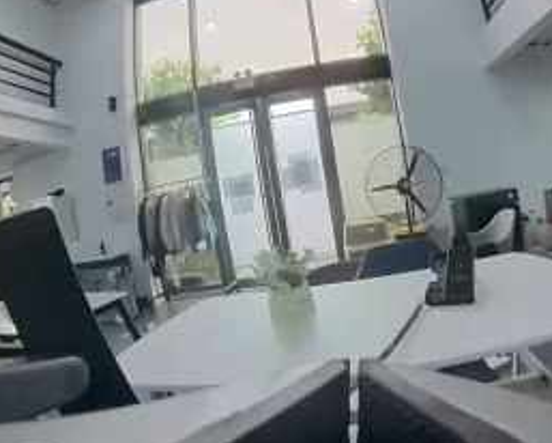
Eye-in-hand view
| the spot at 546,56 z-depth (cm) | 298.5 |
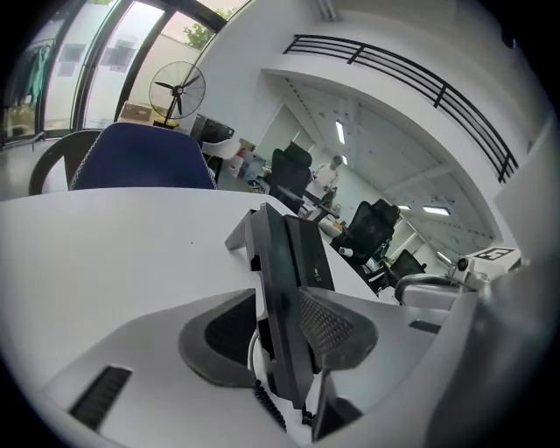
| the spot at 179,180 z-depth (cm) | 32.6 |
